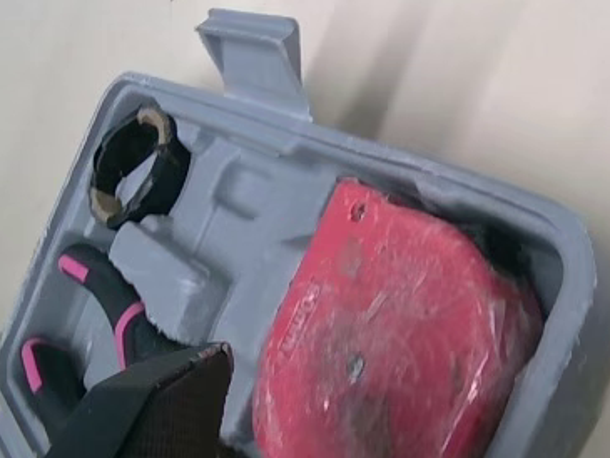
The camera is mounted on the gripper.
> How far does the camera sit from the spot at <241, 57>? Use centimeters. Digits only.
16.3
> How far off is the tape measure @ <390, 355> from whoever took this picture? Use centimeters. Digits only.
11.0
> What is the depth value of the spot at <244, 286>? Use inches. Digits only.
6.4
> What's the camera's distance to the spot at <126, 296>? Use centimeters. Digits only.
19.3
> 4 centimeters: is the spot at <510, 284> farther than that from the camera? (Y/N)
Y
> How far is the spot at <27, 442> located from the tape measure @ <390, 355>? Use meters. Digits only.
0.149
